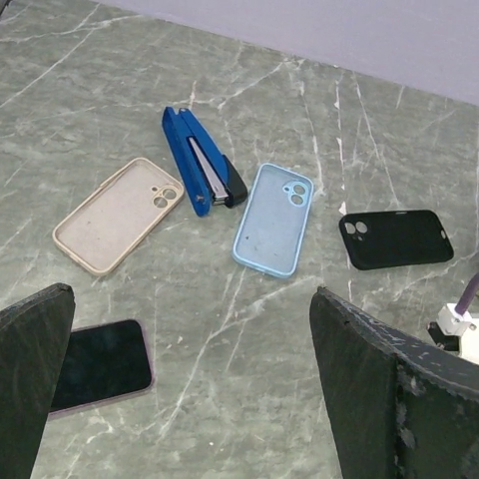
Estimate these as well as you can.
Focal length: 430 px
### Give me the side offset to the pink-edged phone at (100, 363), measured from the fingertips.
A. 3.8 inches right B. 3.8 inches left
B. 3.8 inches left

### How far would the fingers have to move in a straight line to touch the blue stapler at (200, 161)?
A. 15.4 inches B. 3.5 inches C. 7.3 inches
A. 15.4 inches

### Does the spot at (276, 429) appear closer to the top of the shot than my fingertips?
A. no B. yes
A. no

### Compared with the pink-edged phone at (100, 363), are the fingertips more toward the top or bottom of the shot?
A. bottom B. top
B. top

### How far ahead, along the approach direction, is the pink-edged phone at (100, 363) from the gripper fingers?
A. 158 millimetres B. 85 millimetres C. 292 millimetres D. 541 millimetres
B. 85 millimetres

